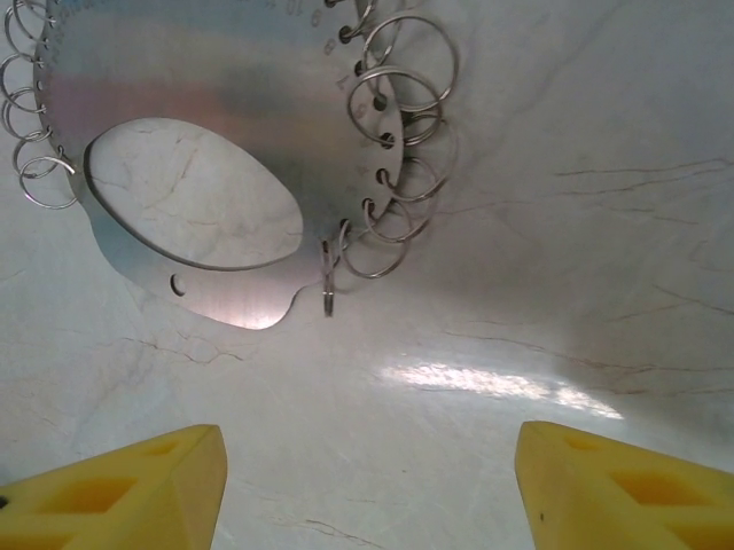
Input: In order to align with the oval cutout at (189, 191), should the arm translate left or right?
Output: left
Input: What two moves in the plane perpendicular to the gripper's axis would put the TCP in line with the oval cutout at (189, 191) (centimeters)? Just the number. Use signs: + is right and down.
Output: (-6.4, -2.8)
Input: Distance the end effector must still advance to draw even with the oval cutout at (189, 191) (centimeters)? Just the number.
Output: 9.1
